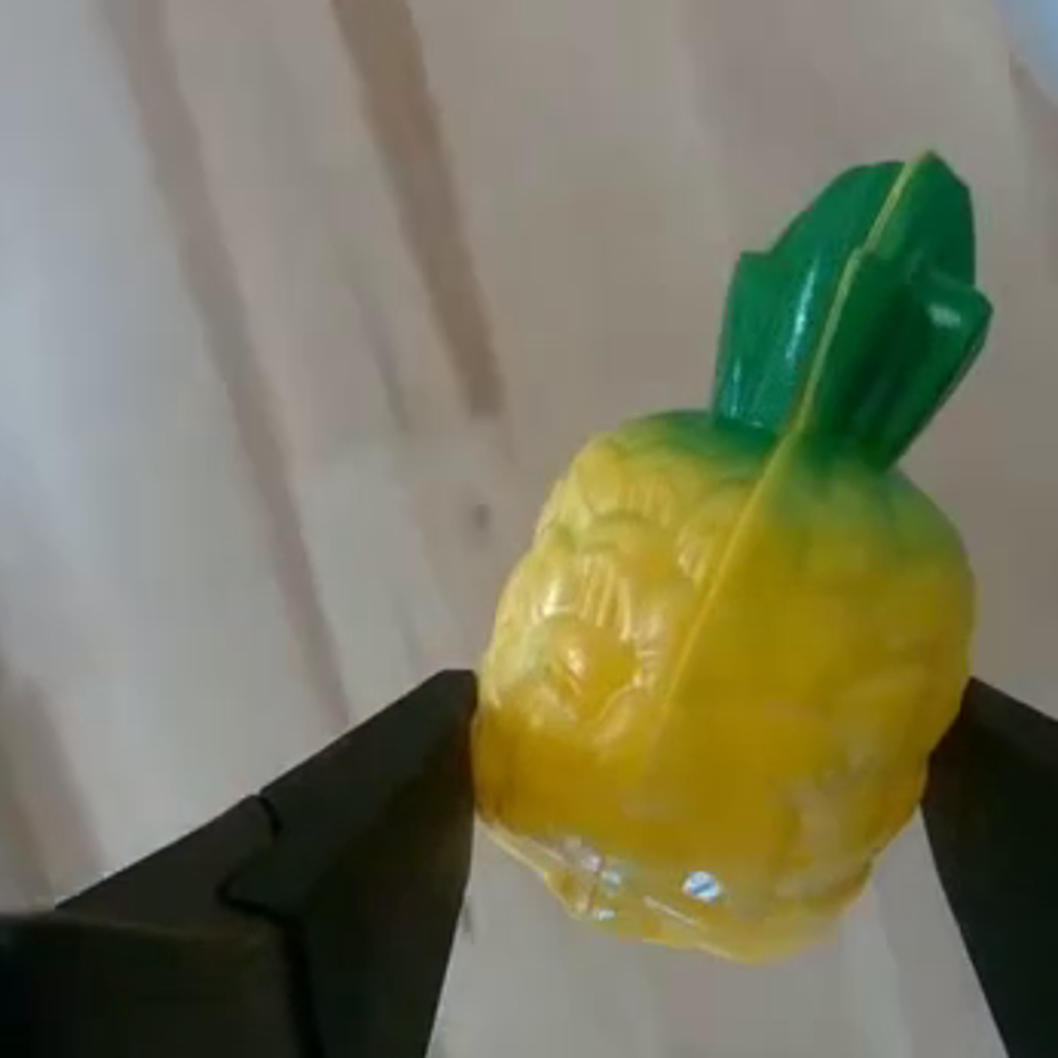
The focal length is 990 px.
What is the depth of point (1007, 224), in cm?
15.2
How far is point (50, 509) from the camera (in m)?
0.194
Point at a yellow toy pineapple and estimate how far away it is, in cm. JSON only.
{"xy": [729, 658], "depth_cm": 8.3}
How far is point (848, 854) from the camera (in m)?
0.089
